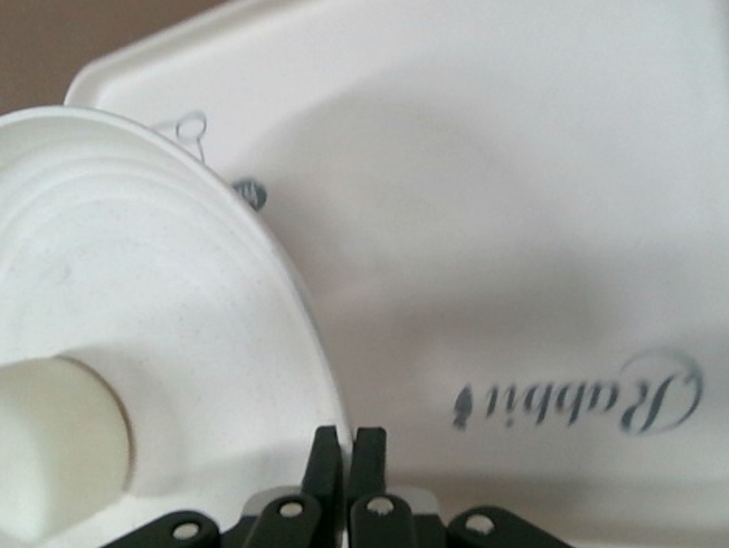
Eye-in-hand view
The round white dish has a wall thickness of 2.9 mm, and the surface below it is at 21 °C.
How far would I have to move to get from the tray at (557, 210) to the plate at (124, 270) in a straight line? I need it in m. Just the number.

0.145

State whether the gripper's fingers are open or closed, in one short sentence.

The gripper's fingers are closed together.

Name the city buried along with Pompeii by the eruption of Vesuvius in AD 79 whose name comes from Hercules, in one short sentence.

The city was Herculaneum.

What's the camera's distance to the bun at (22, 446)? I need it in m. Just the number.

0.181

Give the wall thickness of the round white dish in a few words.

2.9 mm

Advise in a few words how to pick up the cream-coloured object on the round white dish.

Grip its sides gently.

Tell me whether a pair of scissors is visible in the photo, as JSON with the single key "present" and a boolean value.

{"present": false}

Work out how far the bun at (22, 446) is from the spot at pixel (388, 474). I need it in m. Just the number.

0.129

